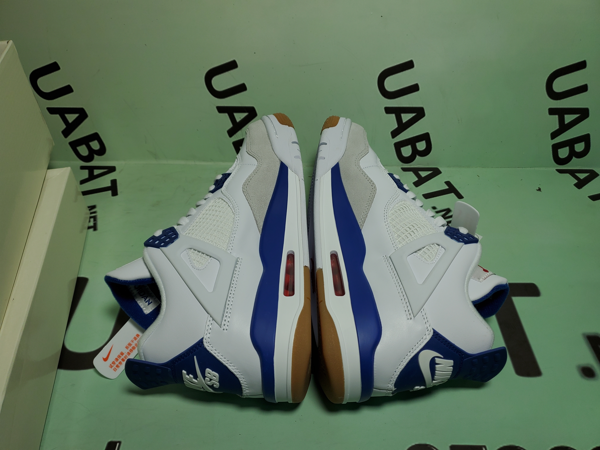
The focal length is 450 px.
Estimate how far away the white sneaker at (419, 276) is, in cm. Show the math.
Edges: (347, 118), (347, 402)
Real size across the view ≈ 26.0 cm
Size in pixels = 402 - 118 = 284 px
Distance = focal length * real size / size in pixels = 450 * 26.0 / 284 = 41.2 cm
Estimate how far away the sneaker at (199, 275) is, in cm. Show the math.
Edges: (271, 114), (271, 402)
Real size across the view ≈ 26.2 cm
Size in pixels = 402 - 114 = 288 px
Distance = focal length * real size / size in pixels = 450 * 26.2 / 288 = 40.9 cm
